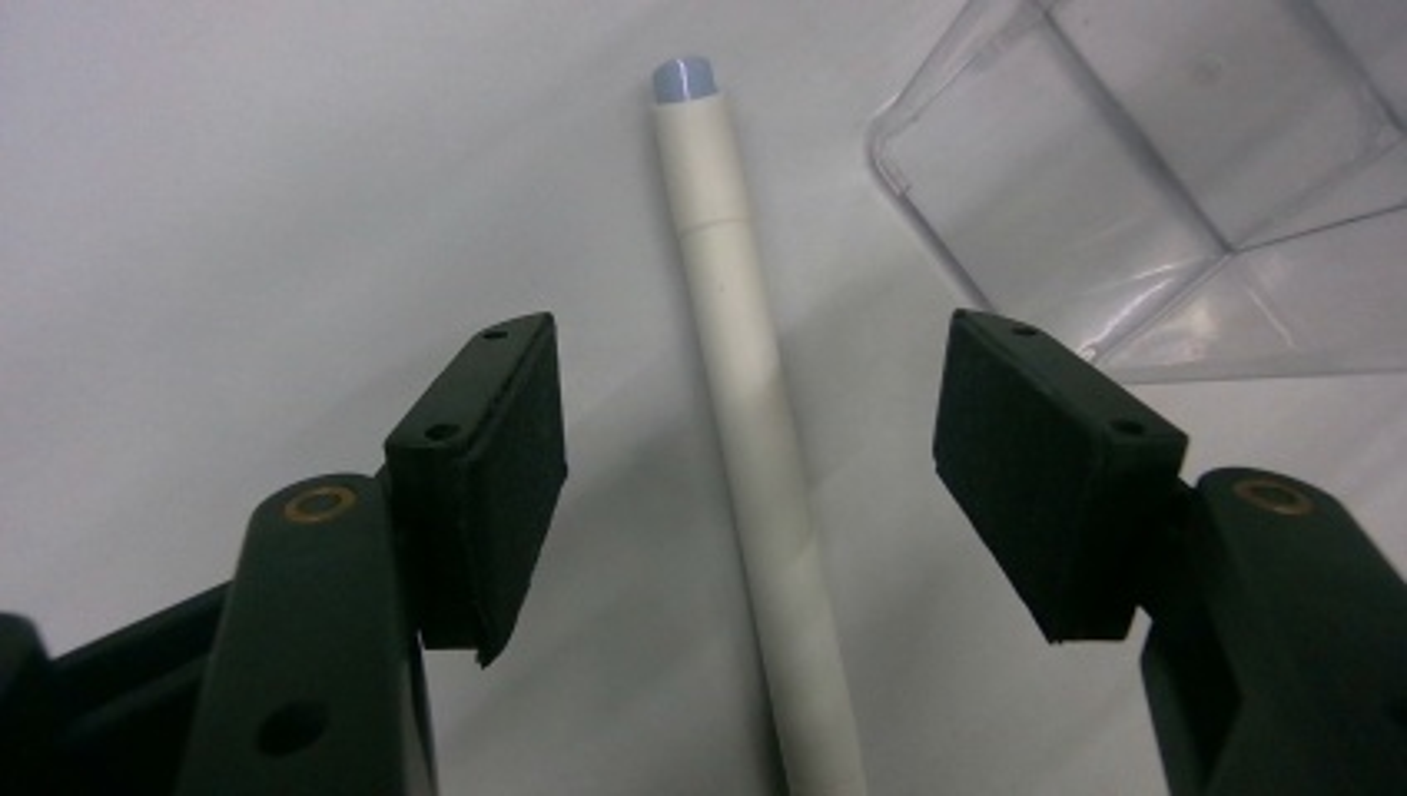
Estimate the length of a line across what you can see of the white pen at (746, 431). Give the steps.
Physical span ≈ 1.2 cm
Endpoints: (721, 437), (792, 422)
Span in pixels = √((792 − 721)² + (437 − 422)²) = 73 px
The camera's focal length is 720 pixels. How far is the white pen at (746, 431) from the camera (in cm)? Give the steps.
Depth = focal length × physical span ÷ span in pixels = 720 × 1.2 ÷ 73 = 11.8 cm
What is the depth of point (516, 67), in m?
0.127
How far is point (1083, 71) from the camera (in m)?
0.133
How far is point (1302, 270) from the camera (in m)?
0.133
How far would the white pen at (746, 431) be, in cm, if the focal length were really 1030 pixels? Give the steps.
Depth = focal length × physical span ÷ span in pixels = 1030 × 1.2 ÷ 73 = 16.9 cm
